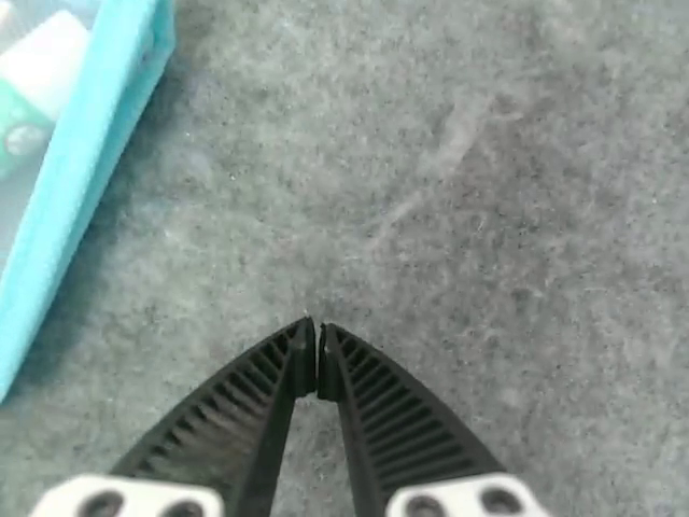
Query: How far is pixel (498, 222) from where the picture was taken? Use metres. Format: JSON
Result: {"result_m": 0.160}
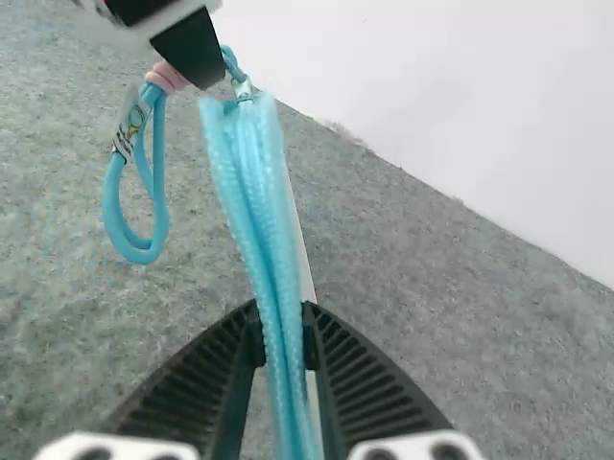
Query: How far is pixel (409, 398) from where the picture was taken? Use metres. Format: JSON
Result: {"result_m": 0.087}
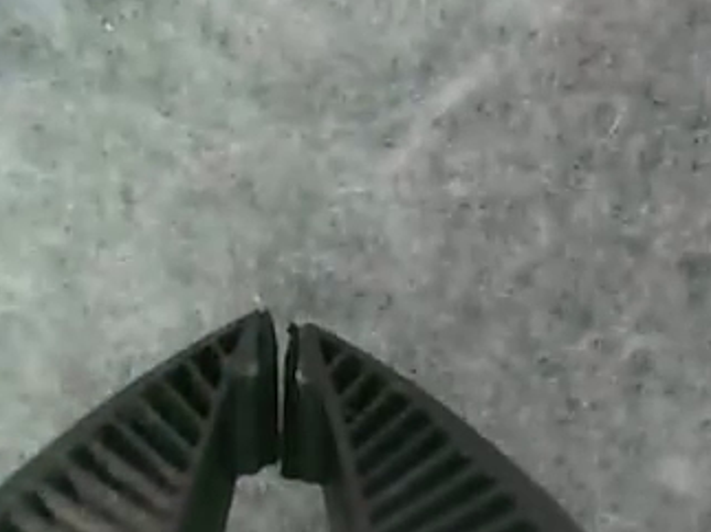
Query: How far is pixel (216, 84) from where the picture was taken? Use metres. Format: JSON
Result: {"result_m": 0.147}
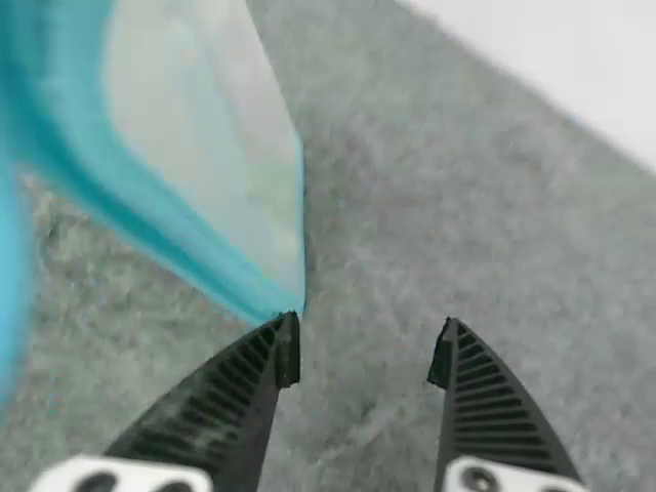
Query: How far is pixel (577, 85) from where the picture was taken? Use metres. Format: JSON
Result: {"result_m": 0.421}
